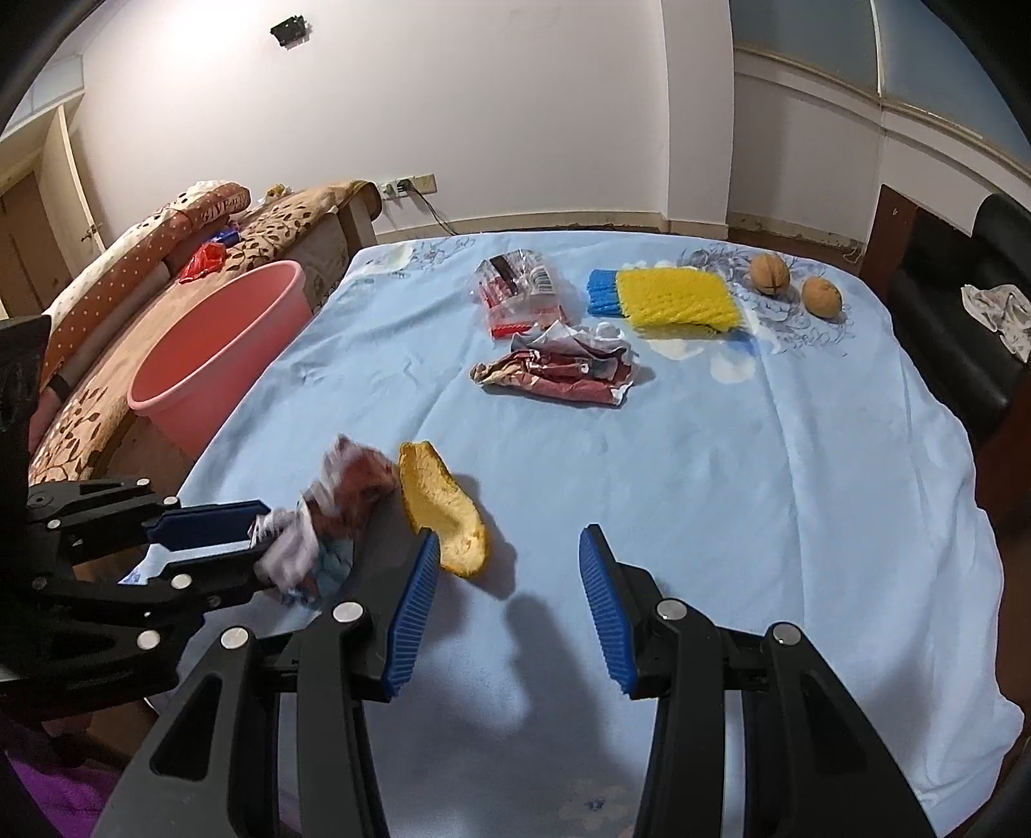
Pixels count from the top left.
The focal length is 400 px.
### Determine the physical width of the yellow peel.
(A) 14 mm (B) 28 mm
B

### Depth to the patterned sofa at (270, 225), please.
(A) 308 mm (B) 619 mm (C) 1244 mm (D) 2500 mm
B

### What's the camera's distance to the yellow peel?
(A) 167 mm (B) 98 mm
A

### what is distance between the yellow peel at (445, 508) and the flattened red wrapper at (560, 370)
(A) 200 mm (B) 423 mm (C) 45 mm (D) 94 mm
D

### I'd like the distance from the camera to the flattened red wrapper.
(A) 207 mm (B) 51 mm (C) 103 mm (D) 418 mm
A

